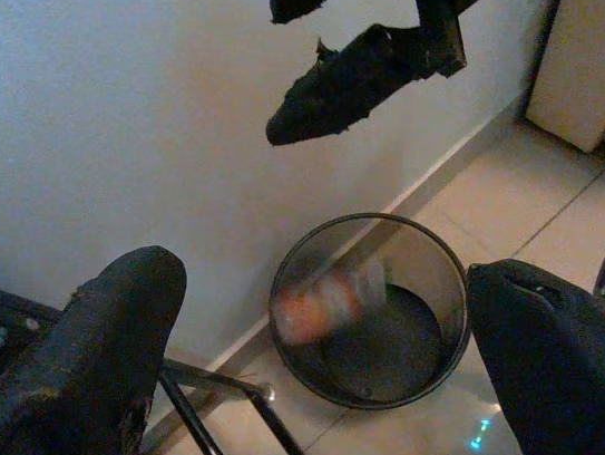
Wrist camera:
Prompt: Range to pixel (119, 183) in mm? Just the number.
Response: 384

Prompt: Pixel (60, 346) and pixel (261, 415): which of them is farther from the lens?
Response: pixel (261, 415)

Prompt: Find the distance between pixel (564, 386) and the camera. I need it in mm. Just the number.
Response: 70

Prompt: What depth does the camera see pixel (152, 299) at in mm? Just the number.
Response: 84

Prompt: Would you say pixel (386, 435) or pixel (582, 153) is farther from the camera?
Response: pixel (582, 153)

